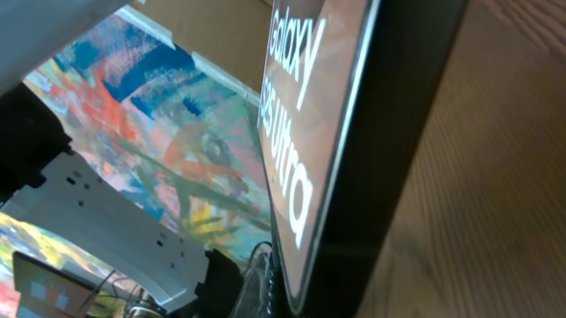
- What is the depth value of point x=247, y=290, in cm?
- Roughly 7.1 cm from the viewpoint.
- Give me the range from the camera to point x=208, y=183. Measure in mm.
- Close to 1108 mm.
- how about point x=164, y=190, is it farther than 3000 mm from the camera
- No
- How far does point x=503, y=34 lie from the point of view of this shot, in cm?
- Somewhere near 38.7 cm.
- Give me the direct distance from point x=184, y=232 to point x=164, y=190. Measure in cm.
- Around 26.4 cm.
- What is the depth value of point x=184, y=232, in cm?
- I'd estimate 133.5 cm.
